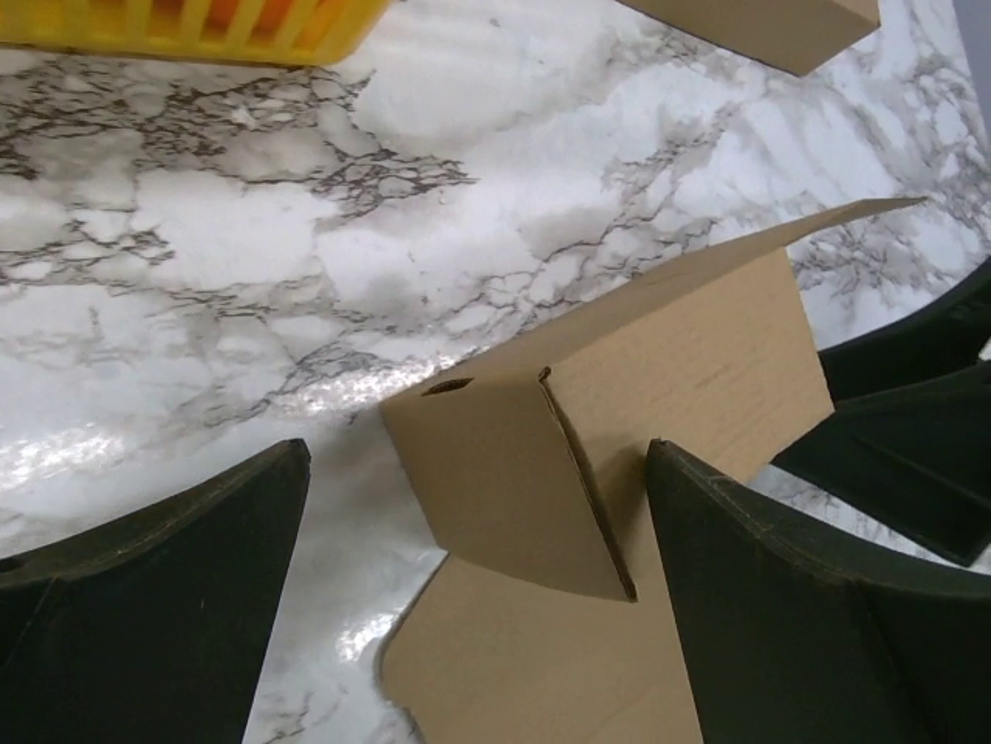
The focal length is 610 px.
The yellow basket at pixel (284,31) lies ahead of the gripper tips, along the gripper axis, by 127 millimeters.
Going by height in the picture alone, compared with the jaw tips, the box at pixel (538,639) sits lower.
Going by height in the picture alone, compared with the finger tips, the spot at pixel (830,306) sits higher.
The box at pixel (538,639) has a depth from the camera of 240 millimeters.
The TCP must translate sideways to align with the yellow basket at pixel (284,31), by 62 millimeters left.
